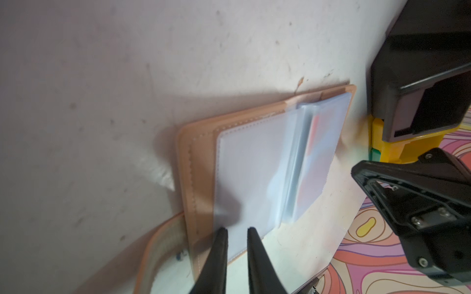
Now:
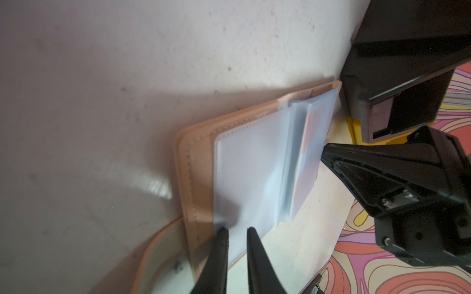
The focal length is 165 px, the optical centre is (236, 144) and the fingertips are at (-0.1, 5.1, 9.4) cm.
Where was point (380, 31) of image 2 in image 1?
[417, 25]
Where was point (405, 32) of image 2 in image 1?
[442, 26]
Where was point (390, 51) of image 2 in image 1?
[425, 44]
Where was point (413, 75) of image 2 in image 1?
[447, 67]
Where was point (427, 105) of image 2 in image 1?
[454, 108]
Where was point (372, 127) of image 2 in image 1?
[396, 124]
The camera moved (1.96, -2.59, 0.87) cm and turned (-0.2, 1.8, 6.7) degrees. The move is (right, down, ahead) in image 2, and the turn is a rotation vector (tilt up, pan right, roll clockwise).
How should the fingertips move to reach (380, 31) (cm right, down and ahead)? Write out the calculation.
In image 1: (417, 25)
Lens distortion: small
With the camera's turn undone = (417, 25) rotated by (0.2, -1.8, -6.7) degrees = (392, 8)
Disparity in y = 8 − 31 = -23 px
Pixels from centre = 8 − 144 = -136 px
Depth = (focal length × move down − pixels from centre × move ahead) ÷ disparity = (165 × (-2.59) − (-136) × 0.87) ÷ (-23) = (-427.35 − (-118.32)) ÷ (-23) = -309.03 ÷ (-23) = 13.4 cm
Right of the camera ≈ 11.7 cm
Down from the camera ≈ -8.6 cm
Offset = (right, down, depth) − fingertips = (11.7, -8.6, 13.4) − (-0.1, 5.1, 9.4) = (11.8, -13.7, 4.0) cm
Would closing now pinch that exact spot? no
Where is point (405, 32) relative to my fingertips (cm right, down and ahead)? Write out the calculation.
In image 1: (442, 26)
Lens distortion: small
With the camera's turn undone = (442, 26) rotated by (0.2, -1.8, -6.7) degrees = (415, 7)
Disparity in y = 7 − 32 = -25 px
Pixels from centre = 7 − 144 = -137 px
Depth = (focal length × move down − pixels from centre × move ahead) ÷ disparity = (165 × (-2.59) − (-137) × 0.87) ÷ (-25) = (-427.35 − (-119.19)) ÷ (-25) = -308.16 ÷ (-25) = 12.3 cm
Right of the camera ≈ 12.7 cm
Down from the camera ≈ -7.9 cm
Offset = (right, down, depth) − fingertips = (12.7, -7.9, 12.3) − (-0.1, 5.1, 9.4) = (12.8, -13.0, 2.9) cm
Would closing now pinch that exact spot? no
